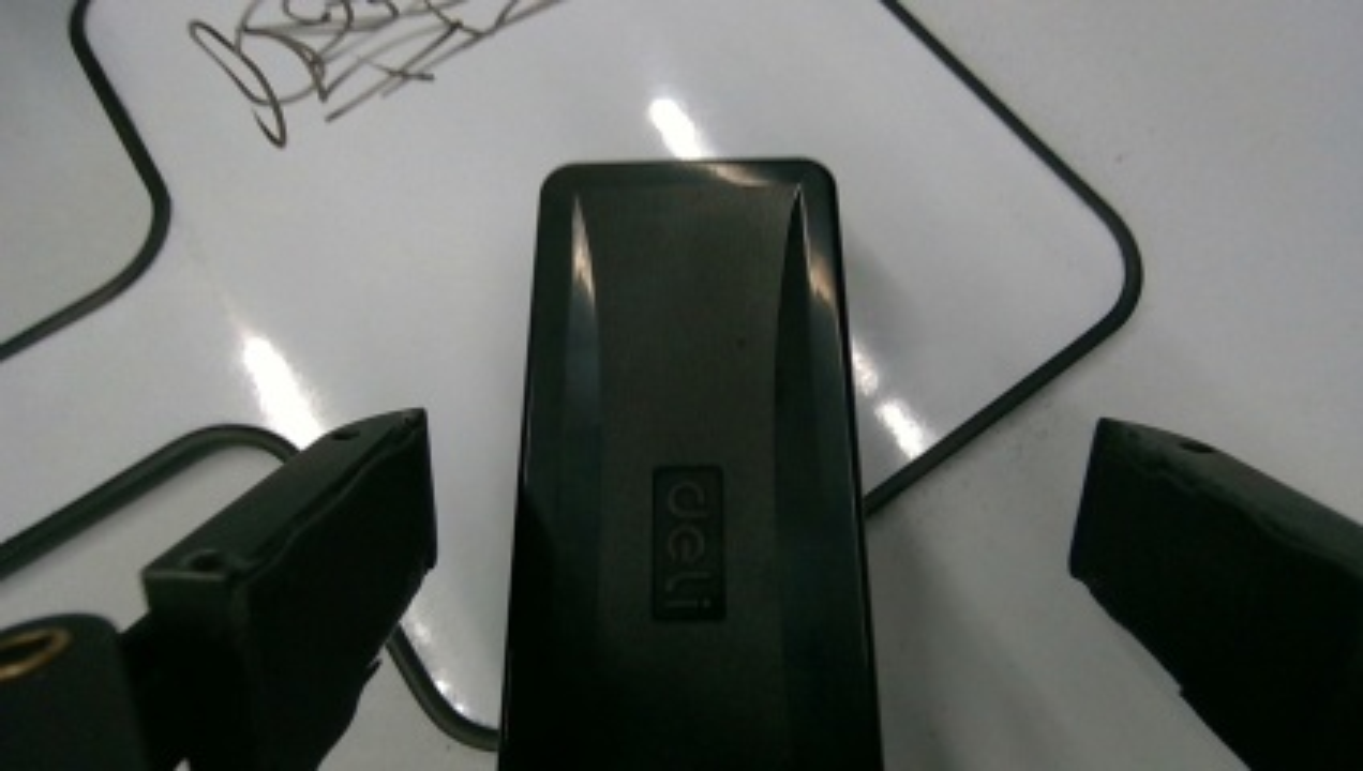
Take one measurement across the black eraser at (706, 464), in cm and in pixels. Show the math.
Actual size ≈ 4.8 cm
Opposite edges: (521, 467), (856, 463)
Size in the image = √((856 − 521)² + (467 − 463)²) = 335 px
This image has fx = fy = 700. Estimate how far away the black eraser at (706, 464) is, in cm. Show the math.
Distance = focal length × actual size / size in the image = 700 × 4.8 / 335 = 10.0 cm
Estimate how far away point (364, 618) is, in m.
0.071
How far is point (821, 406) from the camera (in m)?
0.101
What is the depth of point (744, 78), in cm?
15.4
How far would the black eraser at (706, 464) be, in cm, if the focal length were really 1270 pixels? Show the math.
Distance = focal length × actual size / size in the image = 1270 × 4.8 / 335 = 18.2 cm
